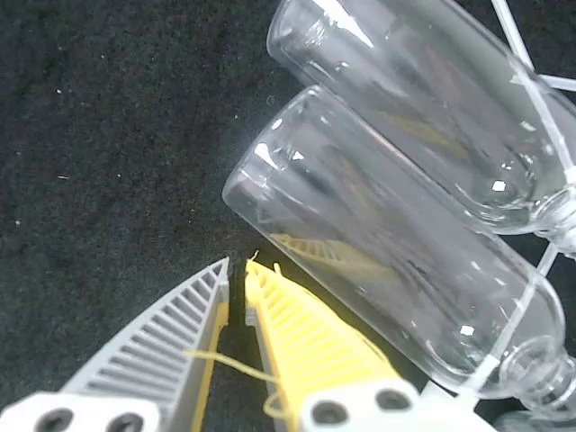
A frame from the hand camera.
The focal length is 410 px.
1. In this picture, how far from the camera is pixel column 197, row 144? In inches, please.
6 inches.
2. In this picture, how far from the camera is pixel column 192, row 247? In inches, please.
5 inches.
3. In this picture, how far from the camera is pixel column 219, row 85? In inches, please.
6 inches.
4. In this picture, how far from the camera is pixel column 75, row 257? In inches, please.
5 inches.
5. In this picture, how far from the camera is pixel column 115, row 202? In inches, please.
5 inches.
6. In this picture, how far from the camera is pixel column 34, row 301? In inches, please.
5 inches.
